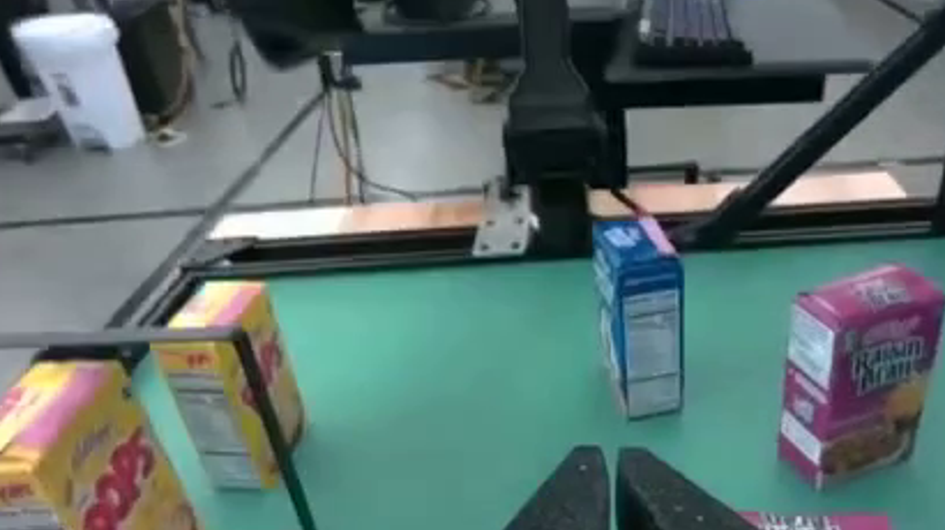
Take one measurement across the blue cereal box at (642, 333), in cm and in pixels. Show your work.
Real size ≈ 13.2 cm
Endpoints: (633, 221), (650, 414)
Size in pixels = √((650 − 633)² + (414 − 221)²) = 194 px
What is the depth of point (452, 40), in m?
1.013
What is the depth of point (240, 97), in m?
4.272
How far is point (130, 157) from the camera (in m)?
3.706
